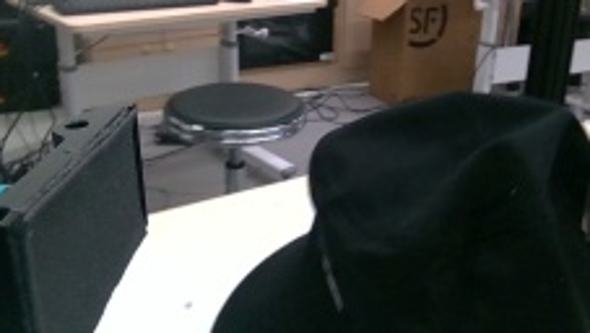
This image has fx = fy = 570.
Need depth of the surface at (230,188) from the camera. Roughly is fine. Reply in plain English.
The surface at (230,188) appears at a camera distance of 1.4m.
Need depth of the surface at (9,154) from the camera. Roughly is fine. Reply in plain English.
The surface at (9,154) appears at a camera distance of 2.2m.
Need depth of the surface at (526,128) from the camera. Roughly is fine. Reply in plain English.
The surface at (526,128) appears at a camera distance of 0.3m.
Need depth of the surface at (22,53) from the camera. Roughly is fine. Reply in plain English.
The surface at (22,53) appears at a camera distance of 2.5m.
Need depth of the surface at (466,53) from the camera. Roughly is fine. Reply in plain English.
The surface at (466,53) appears at a camera distance of 2.8m.
